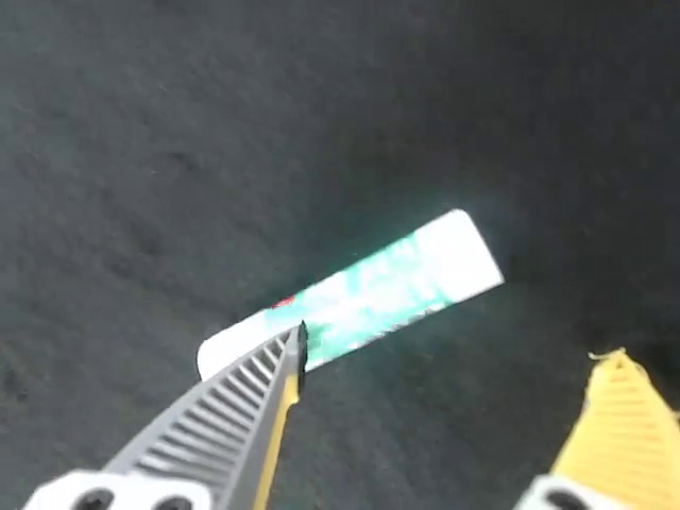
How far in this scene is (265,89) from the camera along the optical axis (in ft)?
0.435

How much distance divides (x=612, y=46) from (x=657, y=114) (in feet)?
0.064

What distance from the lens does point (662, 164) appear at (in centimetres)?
11.8

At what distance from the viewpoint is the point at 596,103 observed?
0.119 metres

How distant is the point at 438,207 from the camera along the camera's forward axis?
0.429 ft

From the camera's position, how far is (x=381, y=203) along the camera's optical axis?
0.133m

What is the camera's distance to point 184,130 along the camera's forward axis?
0.138 metres

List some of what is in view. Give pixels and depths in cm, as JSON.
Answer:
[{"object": "white eraser", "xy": [388, 285], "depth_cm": 13.1}]

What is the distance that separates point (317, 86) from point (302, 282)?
0.181 feet

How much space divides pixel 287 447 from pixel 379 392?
3.6 cm

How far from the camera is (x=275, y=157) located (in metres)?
0.136

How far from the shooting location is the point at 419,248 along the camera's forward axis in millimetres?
129

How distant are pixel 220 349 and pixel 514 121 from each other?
0.104 metres

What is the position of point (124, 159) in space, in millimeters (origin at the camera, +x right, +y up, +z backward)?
(-60, 26, -143)

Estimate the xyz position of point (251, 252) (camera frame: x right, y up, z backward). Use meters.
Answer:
(-0.023, -0.001, -0.143)
